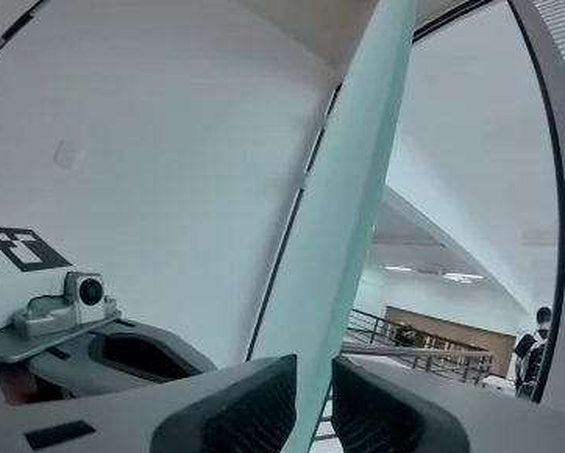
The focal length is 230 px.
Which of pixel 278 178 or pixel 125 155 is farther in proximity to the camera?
pixel 278 178

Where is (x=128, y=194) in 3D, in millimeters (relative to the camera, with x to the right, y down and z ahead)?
(-589, -128, 844)

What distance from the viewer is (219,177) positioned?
981mm

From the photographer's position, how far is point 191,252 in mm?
955

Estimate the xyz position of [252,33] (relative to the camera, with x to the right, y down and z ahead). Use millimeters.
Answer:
(-166, -902, 960)

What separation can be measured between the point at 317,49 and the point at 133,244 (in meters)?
1.26

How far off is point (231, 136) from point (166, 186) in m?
0.34

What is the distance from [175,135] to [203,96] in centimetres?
20.2

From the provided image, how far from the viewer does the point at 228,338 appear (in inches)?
40.91

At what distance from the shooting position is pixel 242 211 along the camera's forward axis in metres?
1.03

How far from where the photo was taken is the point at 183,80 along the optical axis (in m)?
0.88

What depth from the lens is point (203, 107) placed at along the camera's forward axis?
3.038 feet

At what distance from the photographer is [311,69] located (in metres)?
1.09

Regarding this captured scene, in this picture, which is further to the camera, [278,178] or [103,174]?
[278,178]

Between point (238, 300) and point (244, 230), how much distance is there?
0.32 m

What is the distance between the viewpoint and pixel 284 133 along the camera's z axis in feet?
3.53

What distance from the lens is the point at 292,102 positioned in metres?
1.08

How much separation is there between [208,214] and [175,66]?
63.4cm

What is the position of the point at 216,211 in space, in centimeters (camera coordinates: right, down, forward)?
(-27.7, -6.3, 98.6)

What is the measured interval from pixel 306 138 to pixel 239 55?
493 mm
